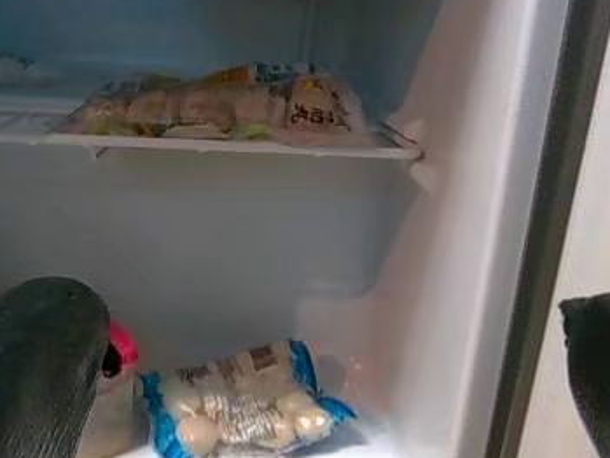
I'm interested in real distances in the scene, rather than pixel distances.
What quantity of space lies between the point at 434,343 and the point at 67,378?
0.315m

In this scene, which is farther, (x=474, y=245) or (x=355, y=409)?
(x=355, y=409)

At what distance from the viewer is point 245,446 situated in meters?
0.409

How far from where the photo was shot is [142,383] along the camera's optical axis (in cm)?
44.8

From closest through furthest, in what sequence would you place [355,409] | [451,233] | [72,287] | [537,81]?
1. [72,287]
2. [537,81]
3. [451,233]
4. [355,409]

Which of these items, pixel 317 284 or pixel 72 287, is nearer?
pixel 72 287

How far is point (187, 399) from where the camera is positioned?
433mm

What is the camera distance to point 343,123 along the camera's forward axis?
0.391 meters

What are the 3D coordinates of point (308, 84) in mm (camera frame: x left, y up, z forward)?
(-2, 82, 406)

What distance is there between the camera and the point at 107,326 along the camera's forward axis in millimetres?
104

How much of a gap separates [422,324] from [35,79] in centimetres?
31.4

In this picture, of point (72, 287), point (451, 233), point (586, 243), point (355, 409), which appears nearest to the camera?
point (72, 287)

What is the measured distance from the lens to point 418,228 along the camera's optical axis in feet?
1.355

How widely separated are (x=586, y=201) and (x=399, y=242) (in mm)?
223

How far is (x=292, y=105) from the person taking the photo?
0.388 metres

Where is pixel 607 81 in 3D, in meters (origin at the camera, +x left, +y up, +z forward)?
(-0.090, 0.044, 0.215)

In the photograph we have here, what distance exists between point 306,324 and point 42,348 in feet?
1.424

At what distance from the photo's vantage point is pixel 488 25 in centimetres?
32.2

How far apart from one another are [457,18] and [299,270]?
210 millimetres

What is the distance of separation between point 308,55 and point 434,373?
301mm

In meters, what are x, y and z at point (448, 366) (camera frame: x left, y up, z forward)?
(-0.072, -0.069, 0.359)

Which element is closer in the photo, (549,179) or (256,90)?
(549,179)

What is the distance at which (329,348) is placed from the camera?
502mm
